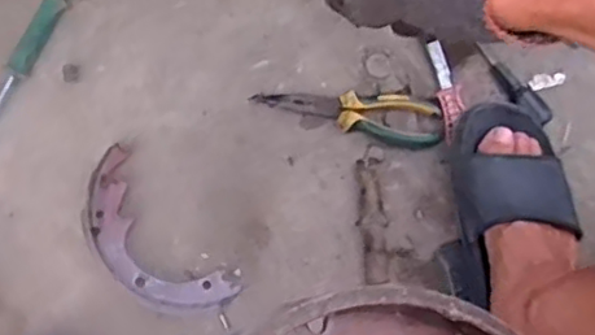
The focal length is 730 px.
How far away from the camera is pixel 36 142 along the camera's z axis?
756 millimetres

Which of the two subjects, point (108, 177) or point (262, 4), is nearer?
point (108, 177)

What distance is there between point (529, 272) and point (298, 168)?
0.243m

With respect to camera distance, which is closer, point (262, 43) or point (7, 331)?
point (7, 331)

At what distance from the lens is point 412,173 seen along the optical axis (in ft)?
2.630

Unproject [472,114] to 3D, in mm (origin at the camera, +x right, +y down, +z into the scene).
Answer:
(171, -53, 769)

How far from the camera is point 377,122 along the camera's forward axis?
2.594 ft

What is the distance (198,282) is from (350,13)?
357mm

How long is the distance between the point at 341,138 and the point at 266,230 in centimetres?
12.6

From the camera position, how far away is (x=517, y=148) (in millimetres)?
760

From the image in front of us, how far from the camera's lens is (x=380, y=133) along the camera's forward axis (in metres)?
0.794

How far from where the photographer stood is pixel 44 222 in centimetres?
73.7

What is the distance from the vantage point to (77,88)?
2.520ft

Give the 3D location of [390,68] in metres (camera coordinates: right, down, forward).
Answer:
(0.098, -0.108, 0.822)

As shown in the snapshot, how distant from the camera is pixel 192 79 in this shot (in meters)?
0.793

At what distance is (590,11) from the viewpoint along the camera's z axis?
0.371 m

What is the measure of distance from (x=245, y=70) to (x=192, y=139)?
9.6 centimetres

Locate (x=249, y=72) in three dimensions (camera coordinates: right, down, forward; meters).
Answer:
(-0.055, -0.104, 0.801)

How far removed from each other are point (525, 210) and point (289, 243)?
0.228 m

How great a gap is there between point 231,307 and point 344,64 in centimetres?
28.9
